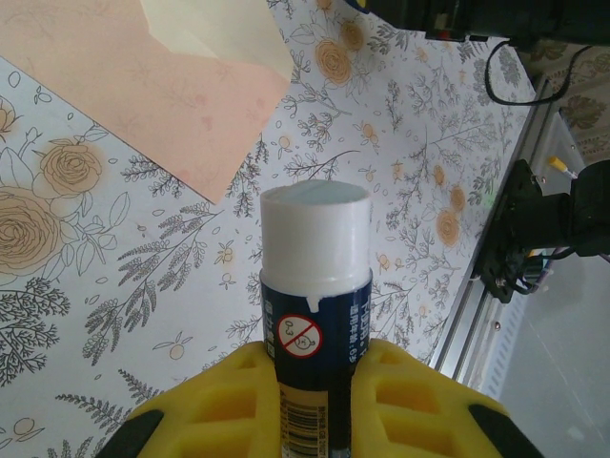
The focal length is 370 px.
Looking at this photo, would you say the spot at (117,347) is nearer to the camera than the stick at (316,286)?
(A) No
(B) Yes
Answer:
A
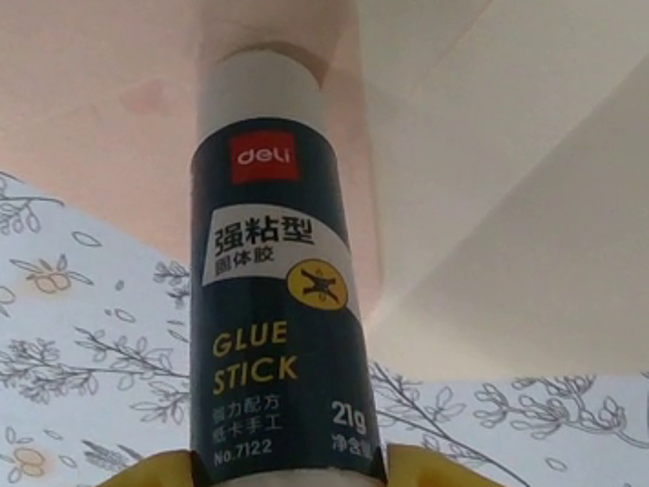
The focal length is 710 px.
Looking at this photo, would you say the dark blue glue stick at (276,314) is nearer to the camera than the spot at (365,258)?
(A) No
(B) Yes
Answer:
B
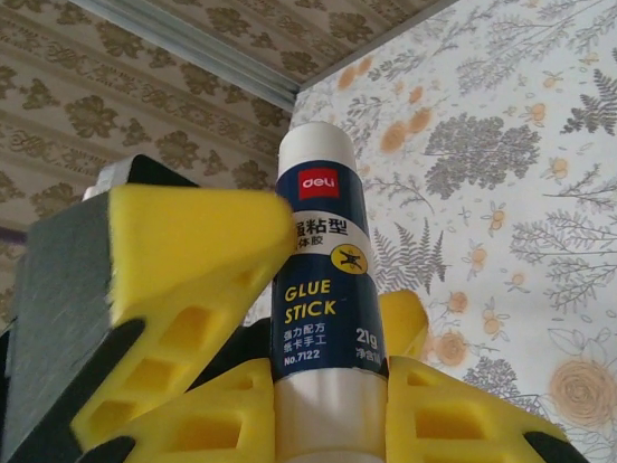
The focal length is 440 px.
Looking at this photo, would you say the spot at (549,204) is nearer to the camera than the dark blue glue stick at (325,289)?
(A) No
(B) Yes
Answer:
A
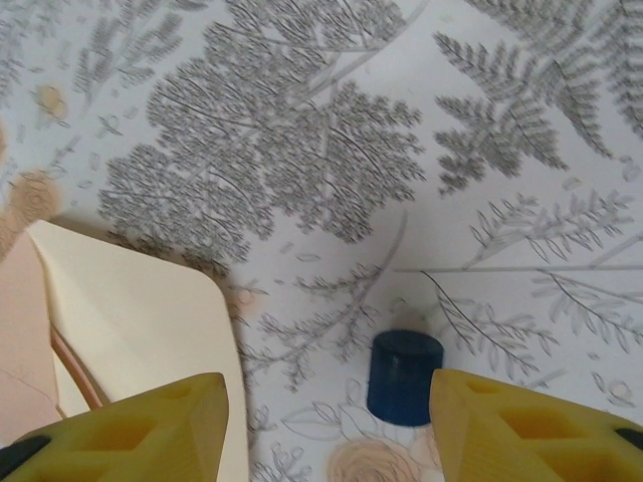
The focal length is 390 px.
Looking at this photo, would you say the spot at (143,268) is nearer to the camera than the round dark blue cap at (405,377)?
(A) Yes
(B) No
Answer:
B
